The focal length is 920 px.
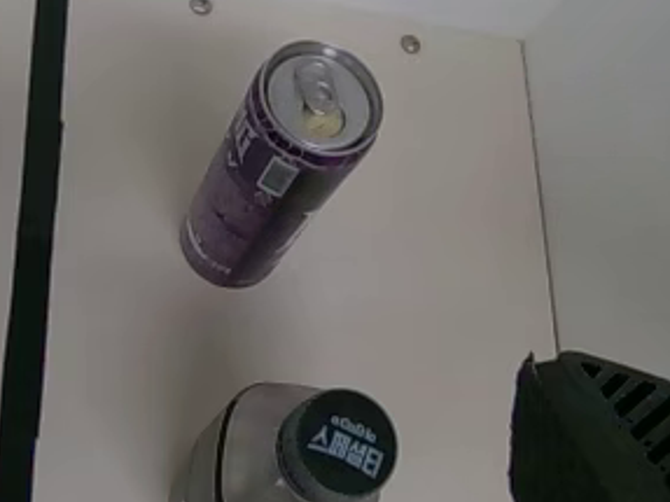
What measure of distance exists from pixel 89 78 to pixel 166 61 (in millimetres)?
48

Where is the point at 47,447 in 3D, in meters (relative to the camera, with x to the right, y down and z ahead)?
(-0.141, 0.096, 0.436)

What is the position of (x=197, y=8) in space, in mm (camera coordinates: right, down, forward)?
(-85, -148, 570)

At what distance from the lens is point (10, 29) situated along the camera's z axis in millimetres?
519

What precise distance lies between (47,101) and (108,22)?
67 millimetres

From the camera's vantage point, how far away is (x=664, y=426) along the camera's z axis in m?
0.096

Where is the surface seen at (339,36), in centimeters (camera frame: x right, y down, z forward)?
(0.2, -13.7, 60.2)

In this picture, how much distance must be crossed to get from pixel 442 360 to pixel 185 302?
0.504 ft

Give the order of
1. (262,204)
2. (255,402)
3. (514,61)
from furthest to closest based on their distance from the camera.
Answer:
(514,61) → (262,204) → (255,402)

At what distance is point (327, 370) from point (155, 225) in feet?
0.408

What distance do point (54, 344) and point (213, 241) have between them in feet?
0.317

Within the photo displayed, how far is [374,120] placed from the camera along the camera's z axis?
0.392m

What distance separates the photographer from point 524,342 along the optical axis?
1.841 ft

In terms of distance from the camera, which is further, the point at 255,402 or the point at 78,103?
the point at 78,103

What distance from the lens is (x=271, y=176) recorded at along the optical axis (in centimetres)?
39.4

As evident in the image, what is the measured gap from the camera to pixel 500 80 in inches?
25.08

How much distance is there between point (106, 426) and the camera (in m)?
0.450

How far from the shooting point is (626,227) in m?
0.532

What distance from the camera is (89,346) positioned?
1.521ft

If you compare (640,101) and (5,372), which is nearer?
(5,372)

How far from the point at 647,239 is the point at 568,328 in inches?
3.12

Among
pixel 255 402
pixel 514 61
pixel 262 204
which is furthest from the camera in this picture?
pixel 514 61

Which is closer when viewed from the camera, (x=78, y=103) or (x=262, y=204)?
(x=262, y=204)
